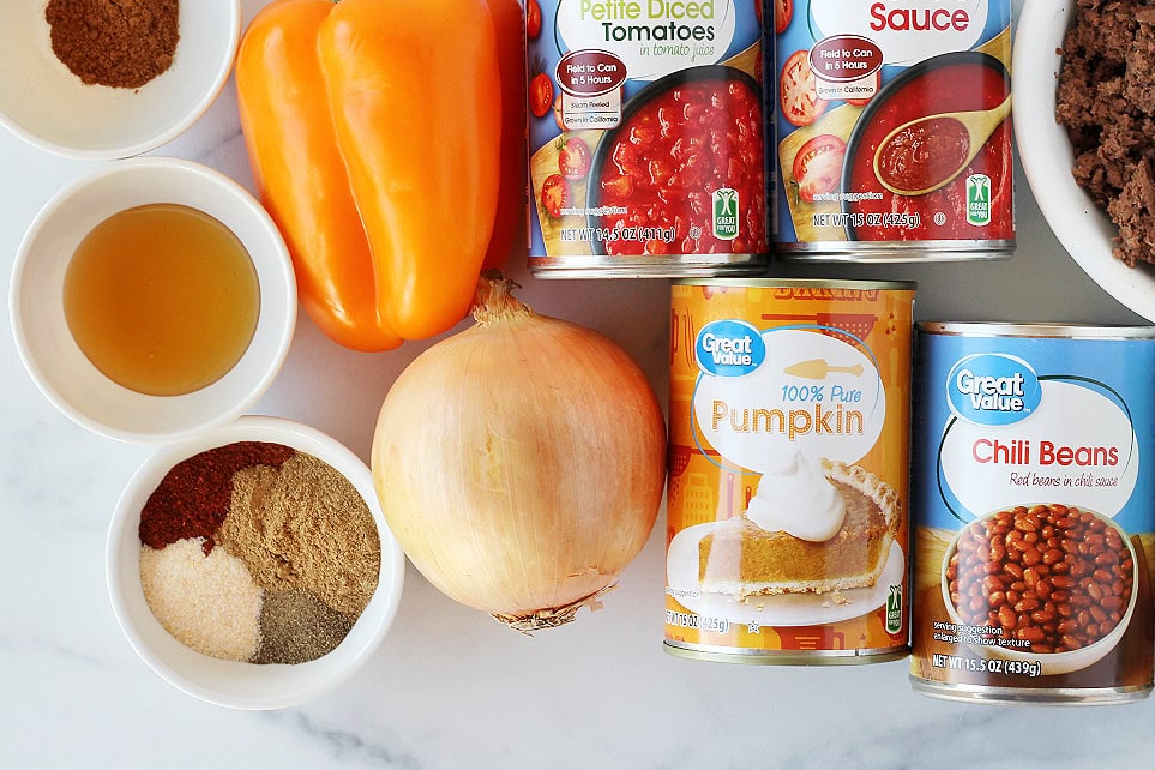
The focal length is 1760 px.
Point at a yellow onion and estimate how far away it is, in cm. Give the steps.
Pixel: (521, 462)
Opposite edges: (506, 281), (533, 630)
Apparent span = √((533 - 506)² + (630 - 281)²) = 350 px
Actual span ≈ 10.0 cm
Distance from the camera = focal length × actual span / apparent span = 1760 × 10.0 / 350 = 50.3 cm
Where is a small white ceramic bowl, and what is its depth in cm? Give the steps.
Pixel: (235, 673)
Opposite edges: (151, 457), (326, 690)
Apparent span = √((326 - 151)² + (690 - 457)²) = 291 px
Actual span ≈ 8.9 cm
Distance from the camera = focal length × actual span / apparent span = 1760 × 8.9 / 291 = 53.8 cm
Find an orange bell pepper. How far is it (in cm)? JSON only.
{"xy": [386, 134], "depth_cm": 50.3}
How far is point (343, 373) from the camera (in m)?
0.559
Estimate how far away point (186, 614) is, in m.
0.538
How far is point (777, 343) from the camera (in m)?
0.493
